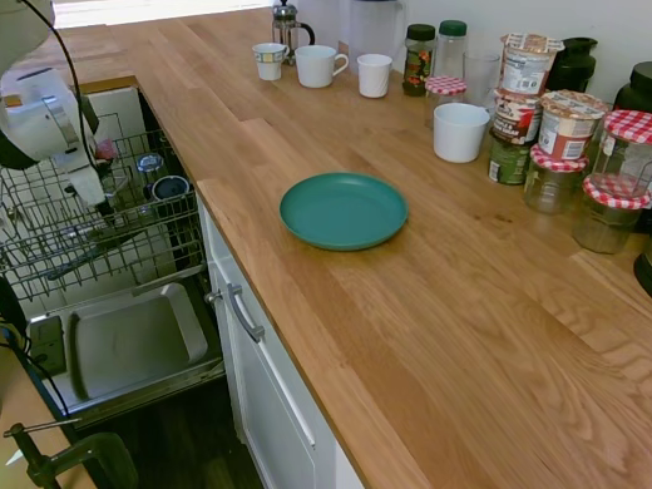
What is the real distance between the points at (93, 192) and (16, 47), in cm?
33.0
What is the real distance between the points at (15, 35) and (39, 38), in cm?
3.3
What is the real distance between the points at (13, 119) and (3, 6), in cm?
22.2
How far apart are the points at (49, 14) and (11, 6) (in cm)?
5.9
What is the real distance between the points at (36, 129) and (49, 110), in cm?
3.9
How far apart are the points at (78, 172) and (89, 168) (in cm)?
2.1
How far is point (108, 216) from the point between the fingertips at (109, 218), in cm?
1.8
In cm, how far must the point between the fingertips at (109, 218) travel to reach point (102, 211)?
3.6
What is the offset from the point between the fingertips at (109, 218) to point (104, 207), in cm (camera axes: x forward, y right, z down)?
-3.3, 0.4, -2.7
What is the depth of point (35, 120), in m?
0.817
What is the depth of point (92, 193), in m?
0.945
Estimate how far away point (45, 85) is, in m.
0.863
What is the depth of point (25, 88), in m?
0.873
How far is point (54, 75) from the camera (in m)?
0.886
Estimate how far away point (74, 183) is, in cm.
92.5
